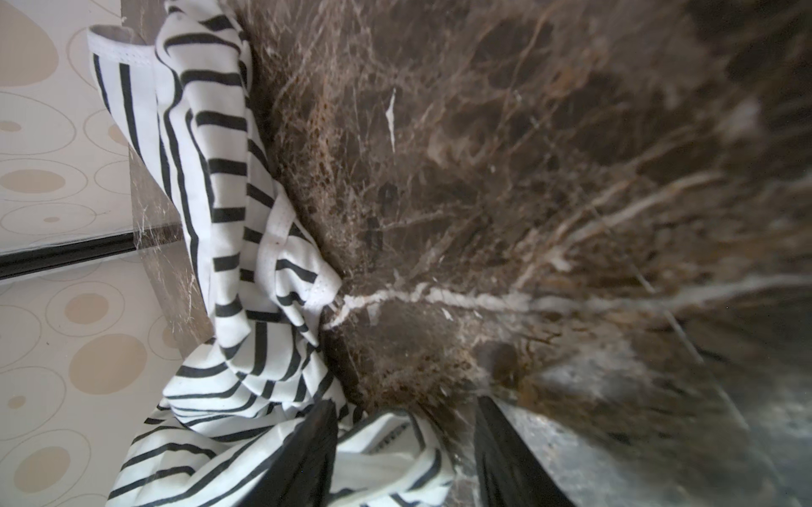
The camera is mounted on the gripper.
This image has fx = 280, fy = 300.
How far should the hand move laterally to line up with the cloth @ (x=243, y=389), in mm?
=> left 93
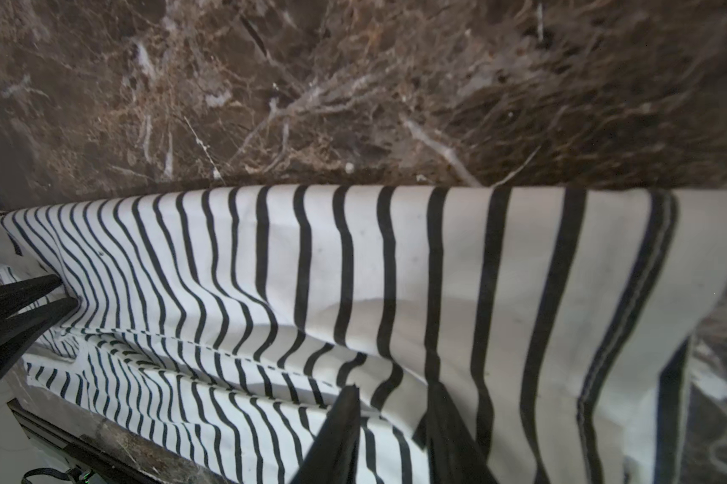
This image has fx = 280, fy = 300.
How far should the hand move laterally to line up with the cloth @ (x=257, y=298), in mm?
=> left 69
